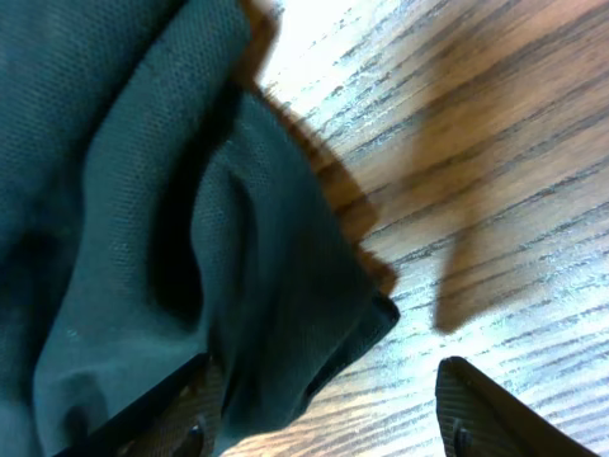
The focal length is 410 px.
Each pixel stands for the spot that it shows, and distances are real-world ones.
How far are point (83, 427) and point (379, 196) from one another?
103 millimetres

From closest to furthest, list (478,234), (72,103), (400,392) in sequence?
(72,103)
(478,234)
(400,392)

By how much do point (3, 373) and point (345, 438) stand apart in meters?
0.09

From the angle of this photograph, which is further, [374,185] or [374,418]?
[374,418]

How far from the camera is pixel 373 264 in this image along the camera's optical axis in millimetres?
102

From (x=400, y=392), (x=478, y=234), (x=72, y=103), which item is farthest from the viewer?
(x=400, y=392)

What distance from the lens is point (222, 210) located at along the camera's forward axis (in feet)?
0.30

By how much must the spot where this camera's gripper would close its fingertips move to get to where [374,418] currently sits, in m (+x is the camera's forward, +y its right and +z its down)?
(0.027, 0.016, 0.022)

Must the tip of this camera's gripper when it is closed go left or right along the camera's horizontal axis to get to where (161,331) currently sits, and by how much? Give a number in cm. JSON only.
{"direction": "left", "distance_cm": 3.7}

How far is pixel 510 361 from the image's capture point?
102mm

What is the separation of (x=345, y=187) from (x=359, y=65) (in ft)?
0.09

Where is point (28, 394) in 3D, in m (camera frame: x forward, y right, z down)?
(0.106, -0.068, 0.041)

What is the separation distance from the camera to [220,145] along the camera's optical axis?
88mm

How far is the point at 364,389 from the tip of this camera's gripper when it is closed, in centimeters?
2.9

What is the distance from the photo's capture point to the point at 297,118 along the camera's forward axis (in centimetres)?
9.2

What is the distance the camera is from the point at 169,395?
0.07 meters

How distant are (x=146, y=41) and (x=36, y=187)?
0.03m

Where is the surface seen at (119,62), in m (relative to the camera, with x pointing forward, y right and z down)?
(0.070, -0.030, -0.027)

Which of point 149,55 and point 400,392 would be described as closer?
point 149,55

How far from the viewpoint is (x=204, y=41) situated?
7.2 centimetres

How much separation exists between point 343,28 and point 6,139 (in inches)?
2.49

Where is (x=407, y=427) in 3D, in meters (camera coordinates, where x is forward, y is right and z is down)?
(0.120, 0.031, 0.059)

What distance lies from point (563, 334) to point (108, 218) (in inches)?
4.13

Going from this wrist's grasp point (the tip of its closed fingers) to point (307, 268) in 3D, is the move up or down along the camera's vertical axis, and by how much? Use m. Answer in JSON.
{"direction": "up", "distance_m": 0.025}

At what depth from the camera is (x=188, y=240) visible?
95mm

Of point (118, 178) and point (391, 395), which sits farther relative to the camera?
point (391, 395)

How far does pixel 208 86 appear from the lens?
0.08m
